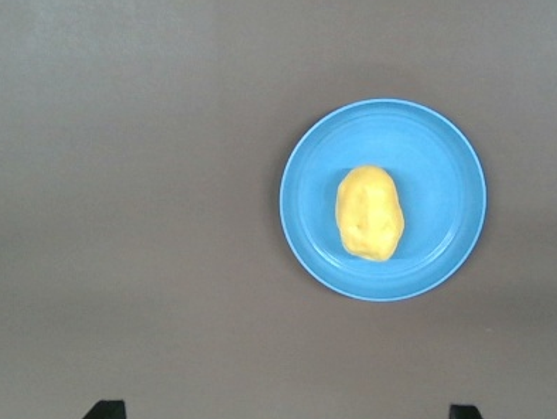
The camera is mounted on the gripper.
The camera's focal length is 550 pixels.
- Measuring sideways from the blue plate at [402, 136], which edge of the frame, right or left, could a ruler reach only in the longest distance?
- left
- To shove the bumpy yellow potato toward the middle of the image, which side of it do you press on, left or right?
- right
- In an image editor, if I drag the bumpy yellow potato horizontally until it overlaps the gripper, which direction, left or right, do I drag?
- left
